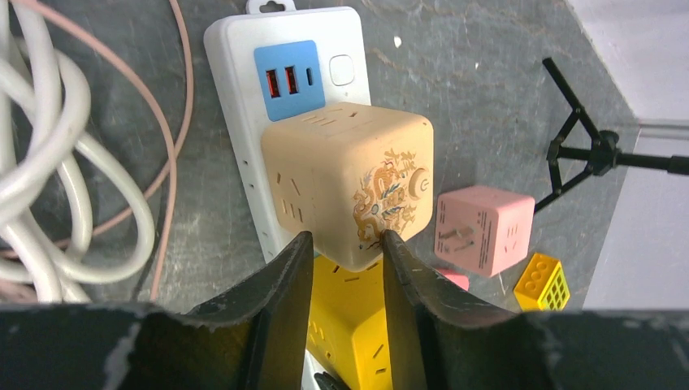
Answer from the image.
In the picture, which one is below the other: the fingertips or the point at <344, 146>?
the fingertips
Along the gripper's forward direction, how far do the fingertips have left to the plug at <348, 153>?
about 1.1 centimeters
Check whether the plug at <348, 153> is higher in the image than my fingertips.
yes
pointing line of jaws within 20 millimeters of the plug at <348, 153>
no
